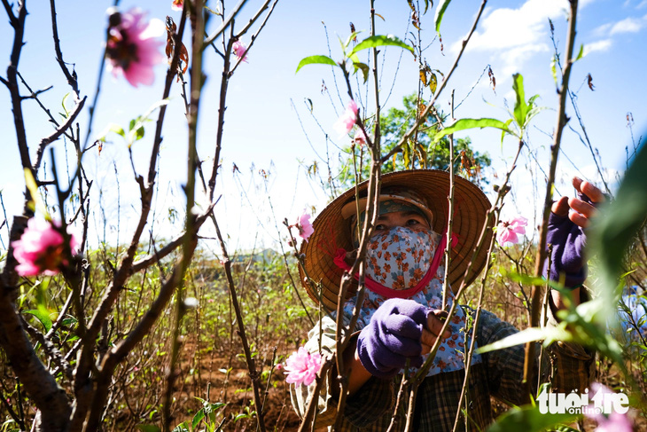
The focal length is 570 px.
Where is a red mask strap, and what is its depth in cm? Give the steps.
Location: (399, 292)
Edges: (339, 267), (457, 242)
Size in pixels = √((457 - 339)² + (267 - 242)²) = 121 px
Physical size ≈ 21.6 cm
Depth = focal length × physical size / size in pixels = 570 × 21.6 / 121 = 101.8 cm
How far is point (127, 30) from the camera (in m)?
0.435
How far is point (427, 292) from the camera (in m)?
1.037
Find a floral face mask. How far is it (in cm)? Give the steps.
Location: (415, 283)
Edges: (378, 235), (463, 368)
Size in pixels = √((463 - 378)² + (368 - 235)²) = 158 px
Physical size ≈ 28.3 cm
Depth = focal length × physical size / size in pixels = 570 × 28.3 / 158 = 102.1 cm
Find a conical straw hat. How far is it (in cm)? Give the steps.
Location: (437, 205)
Edges: (304, 258), (490, 205)
Size in pixels = √((490 - 304)² + (258 - 205)²) = 193 px
Physical size ≈ 39.8 cm
Depth = focal length × physical size / size in pixels = 570 × 39.8 / 193 = 117.5 cm
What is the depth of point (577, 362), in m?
0.815
